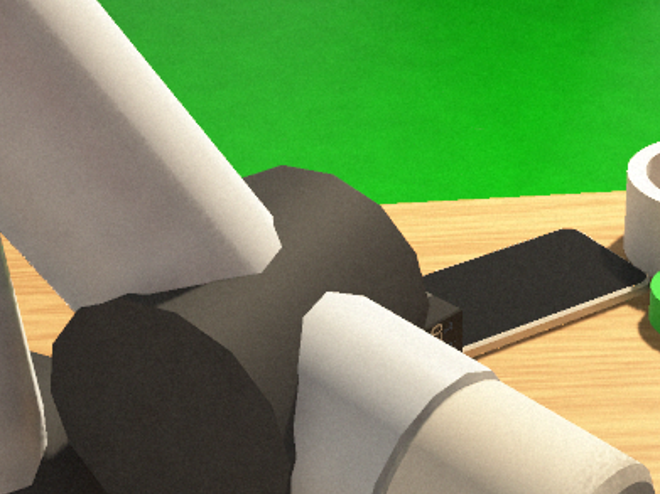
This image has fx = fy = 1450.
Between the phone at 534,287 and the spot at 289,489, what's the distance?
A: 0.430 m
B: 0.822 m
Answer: A
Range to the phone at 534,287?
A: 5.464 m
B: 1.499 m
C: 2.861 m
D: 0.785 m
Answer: D
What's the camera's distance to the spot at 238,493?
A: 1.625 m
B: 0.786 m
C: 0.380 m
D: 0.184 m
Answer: C
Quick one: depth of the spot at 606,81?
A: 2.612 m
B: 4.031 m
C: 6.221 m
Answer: A
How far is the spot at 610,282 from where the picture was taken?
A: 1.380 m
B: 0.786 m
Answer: B
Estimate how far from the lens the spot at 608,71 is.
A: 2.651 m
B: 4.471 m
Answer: A
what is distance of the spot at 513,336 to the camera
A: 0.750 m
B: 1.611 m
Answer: A
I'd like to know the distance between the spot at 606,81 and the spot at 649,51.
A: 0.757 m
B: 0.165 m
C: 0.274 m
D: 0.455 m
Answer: B
